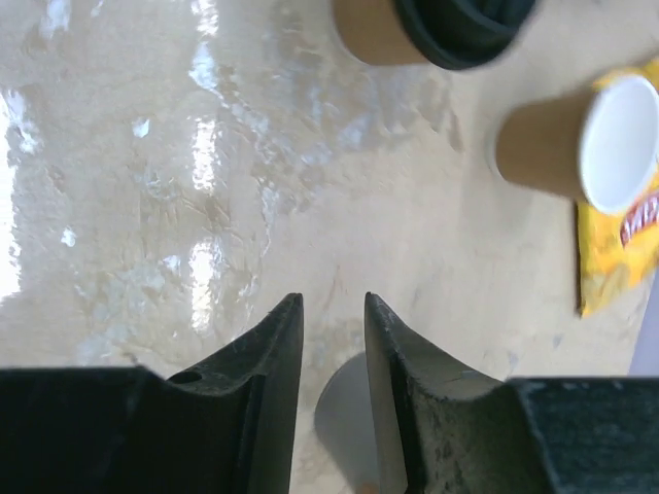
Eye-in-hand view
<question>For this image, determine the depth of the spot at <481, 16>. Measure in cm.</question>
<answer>16.9 centimetres.</answer>
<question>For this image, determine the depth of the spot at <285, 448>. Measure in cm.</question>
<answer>10.2 centimetres.</answer>
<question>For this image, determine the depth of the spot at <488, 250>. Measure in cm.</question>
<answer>36.1 centimetres.</answer>
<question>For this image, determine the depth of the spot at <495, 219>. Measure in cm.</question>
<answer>35.6 centimetres.</answer>
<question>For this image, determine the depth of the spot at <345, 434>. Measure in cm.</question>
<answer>28.0 centimetres.</answer>
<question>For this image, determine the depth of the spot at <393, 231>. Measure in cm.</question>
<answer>30.9 centimetres.</answer>
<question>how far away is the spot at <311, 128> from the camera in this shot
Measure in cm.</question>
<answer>26.0 centimetres.</answer>
